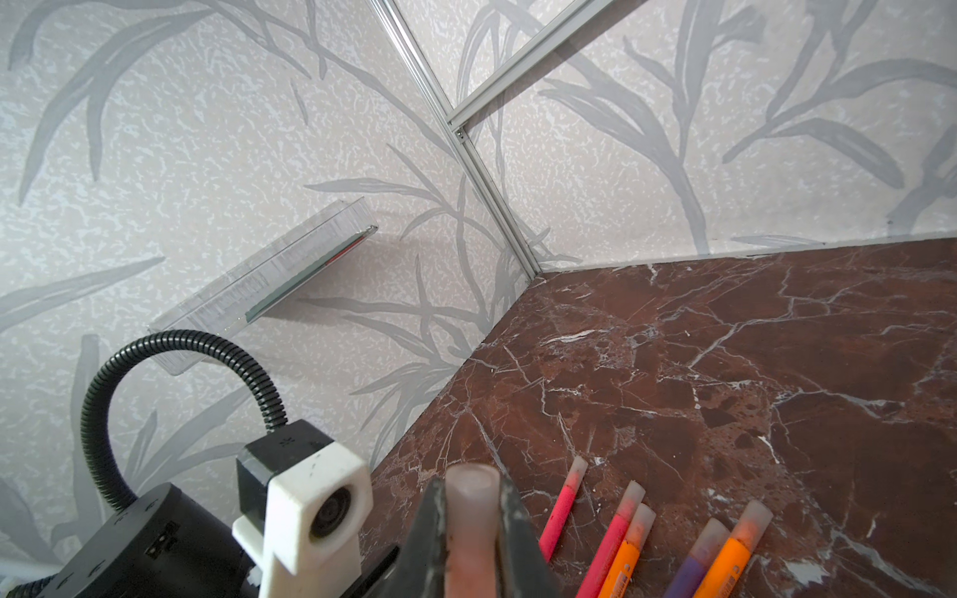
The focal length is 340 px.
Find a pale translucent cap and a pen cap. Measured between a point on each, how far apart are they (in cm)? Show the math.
Pale translucent cap: pixel (755, 518), depth ≈ 26.3 cm
Pen cap: pixel (713, 538), depth ≈ 26.9 cm
Offset across the image ≈ 3.5 cm
Depth offset = 26.9 − 26.3 = 0.6 cm
Distance = √(offset across the image² + depth offset²) = √(3.5² + 0.6²) = 3.6 cm
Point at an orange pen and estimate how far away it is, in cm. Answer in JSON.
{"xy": [626, 559], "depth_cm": 29.1}
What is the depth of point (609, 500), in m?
0.346
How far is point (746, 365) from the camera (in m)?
0.370
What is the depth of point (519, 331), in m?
0.696
